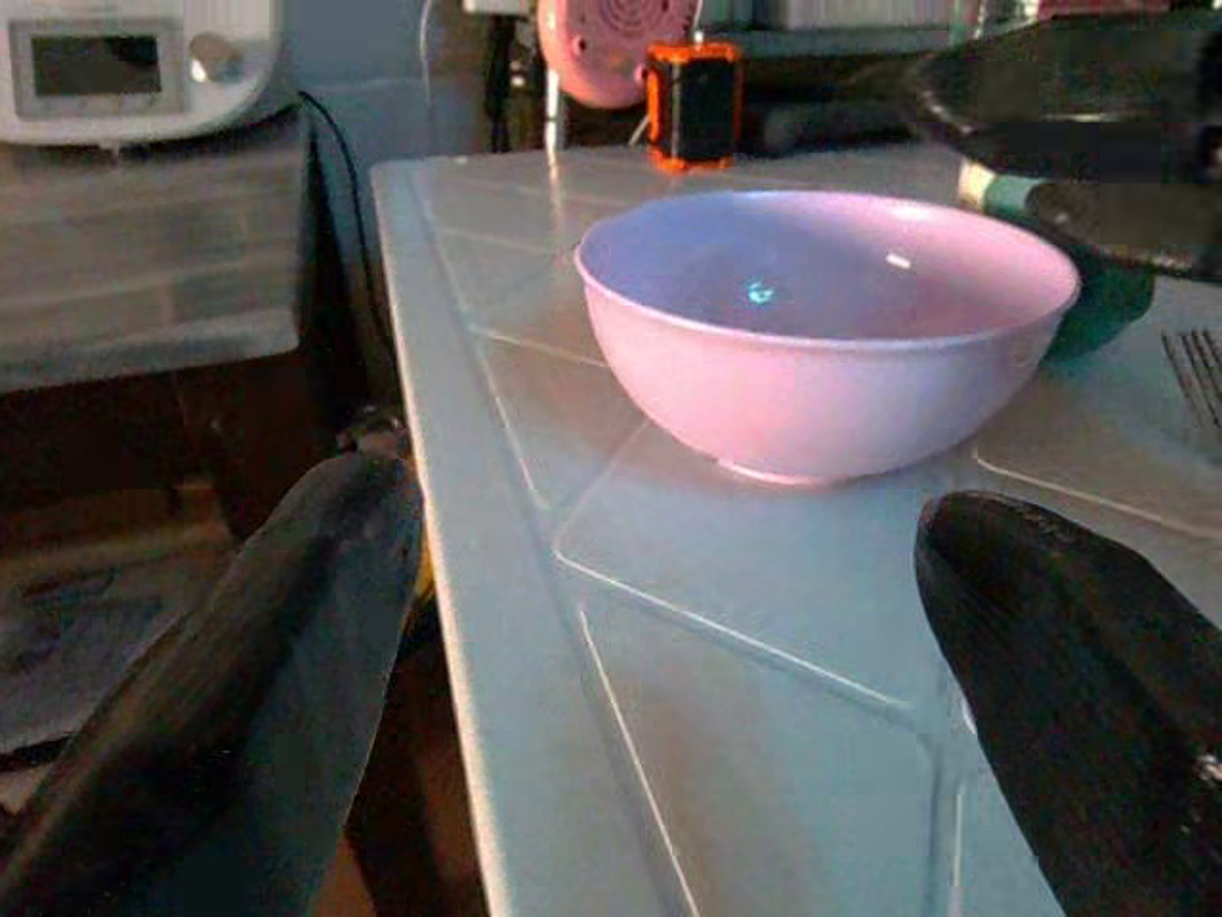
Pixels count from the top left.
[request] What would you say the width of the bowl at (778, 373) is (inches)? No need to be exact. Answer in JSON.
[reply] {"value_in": 5}
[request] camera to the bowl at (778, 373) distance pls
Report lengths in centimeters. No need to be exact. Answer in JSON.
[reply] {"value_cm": 19}
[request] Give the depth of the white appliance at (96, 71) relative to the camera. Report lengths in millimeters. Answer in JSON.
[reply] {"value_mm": 608}
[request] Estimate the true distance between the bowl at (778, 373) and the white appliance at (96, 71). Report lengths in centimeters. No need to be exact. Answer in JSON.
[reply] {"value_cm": 68}
